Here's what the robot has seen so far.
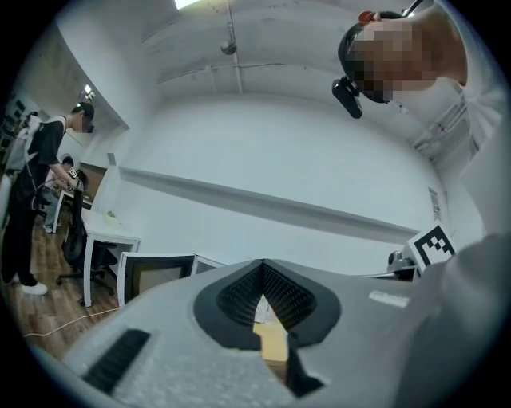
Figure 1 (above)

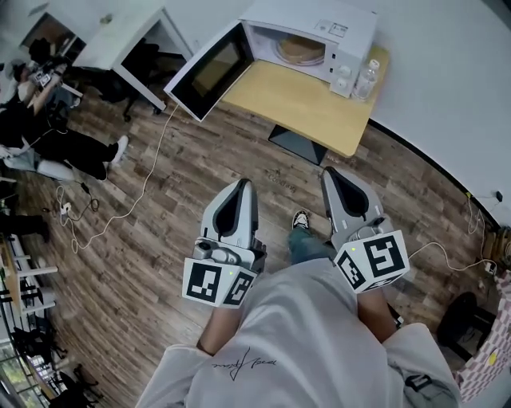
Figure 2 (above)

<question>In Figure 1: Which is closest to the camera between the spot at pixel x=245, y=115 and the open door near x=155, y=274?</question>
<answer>The open door near x=155, y=274 is closest.</answer>
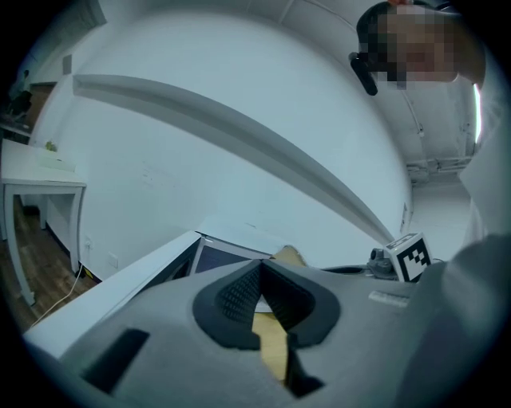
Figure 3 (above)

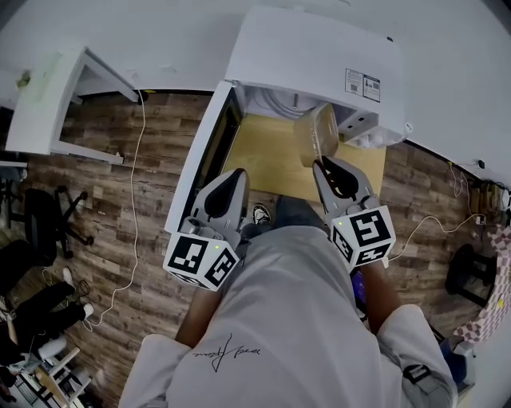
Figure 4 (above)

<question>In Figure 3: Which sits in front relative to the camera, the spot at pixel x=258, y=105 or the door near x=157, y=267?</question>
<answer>It's the door near x=157, y=267.</answer>
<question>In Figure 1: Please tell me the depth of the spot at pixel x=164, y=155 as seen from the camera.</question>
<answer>Somewhere near 117.0 cm.</answer>
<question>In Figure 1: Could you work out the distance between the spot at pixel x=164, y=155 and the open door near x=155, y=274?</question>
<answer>About 135.5 cm, straight-line.</answer>
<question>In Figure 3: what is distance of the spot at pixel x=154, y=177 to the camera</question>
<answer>I'd say 56.5 cm.</answer>
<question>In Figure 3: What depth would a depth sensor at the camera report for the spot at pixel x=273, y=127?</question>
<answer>Estimated at 56.1 cm.</answer>
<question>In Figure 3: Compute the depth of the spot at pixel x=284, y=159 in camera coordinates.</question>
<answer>Close to 76.9 cm.</answer>
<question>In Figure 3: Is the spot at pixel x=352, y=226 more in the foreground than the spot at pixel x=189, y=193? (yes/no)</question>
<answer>No.</answer>
